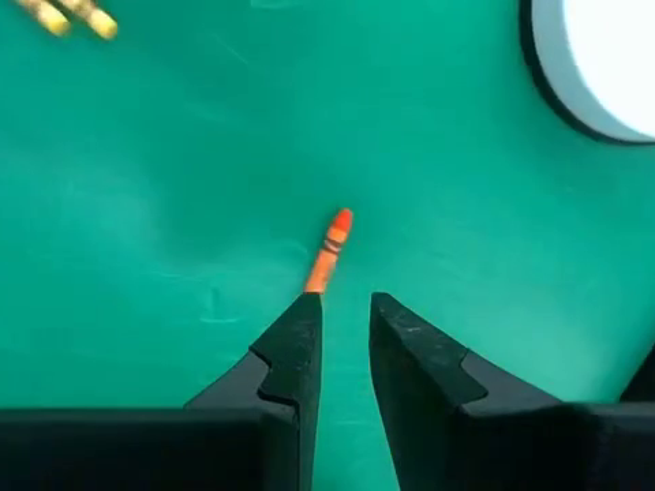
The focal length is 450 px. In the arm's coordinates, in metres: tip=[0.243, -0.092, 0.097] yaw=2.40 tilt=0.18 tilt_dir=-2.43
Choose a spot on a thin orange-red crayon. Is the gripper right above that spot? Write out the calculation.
Thin orange-red crayon: pixel (339, 229)
Spot straight below the gripper: (329, 244)
Offset right in the picture ≈ 0.005 m
Offset up in the picture ≈ 0.007 m
Picture right, in the arm's axes = (cos(yaw), sin(yaw)) = (cos(2.40), sin(2.40)) = (-0.737, 0.675)
Picture up, in the arm's axes = (-sin(yaw), cos(yaw)) = (-0.675, -0.737)
Move = offset right × picture right + offset up × picture up = 0.005 × (-0.737, 0.675) + 0.007 × (-0.675, -0.737) = (-0.008, -0.002) m
Goal = tip + move = (0.243, -0.092) + (-0.008, -0.002) = (0.235, -0.094) m
Length of the move = √((-0.008)² + (-0.002)²) = 0.008 m
Lined up (within 0.02 m)? 0.008 < 0.02, so yes
